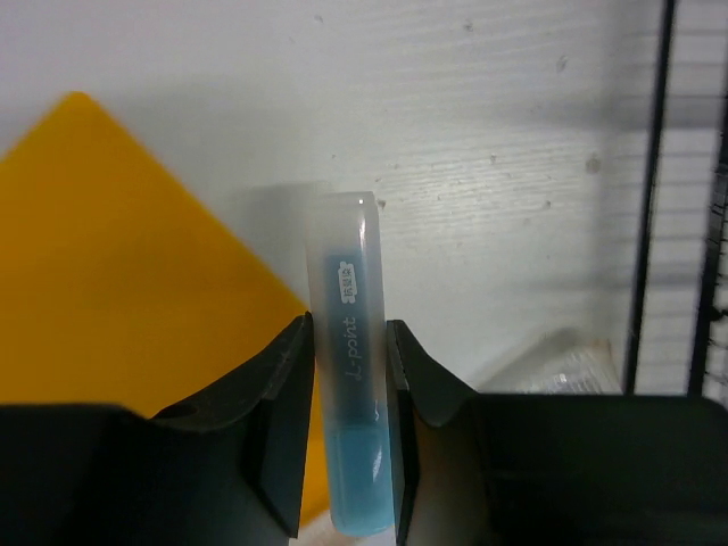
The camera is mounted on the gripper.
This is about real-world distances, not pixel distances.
range the point at (696, 66) to the point at (253, 264) = 8.3 inches.
point-to-point distance the point at (166, 59)–the point at (1, 341) = 5.3 inches.
the point at (1, 341) compared to the point at (346, 215), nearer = The point at (346, 215).
camera-to-point at (253, 264) distance = 7.4 inches.
the point at (166, 59) observed depth = 6.7 inches.
camera range to the point at (31, 379) = 7.4 inches.
